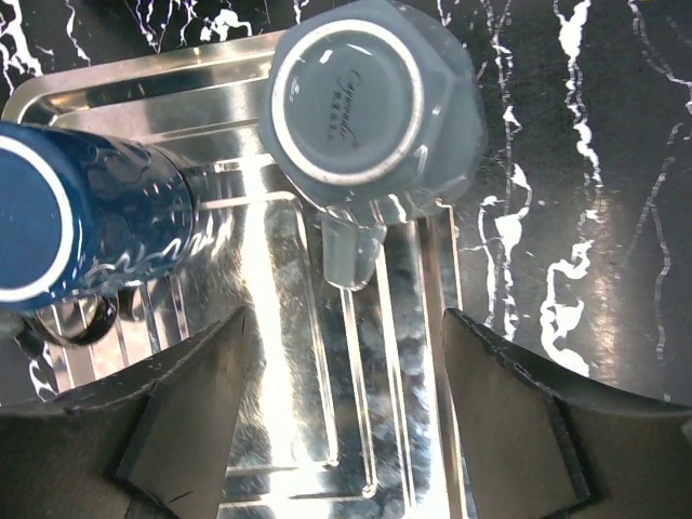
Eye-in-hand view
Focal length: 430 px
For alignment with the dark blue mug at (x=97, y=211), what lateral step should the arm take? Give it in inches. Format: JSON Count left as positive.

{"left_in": 4.2}

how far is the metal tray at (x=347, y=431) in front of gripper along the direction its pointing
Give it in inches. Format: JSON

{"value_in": 0.4}

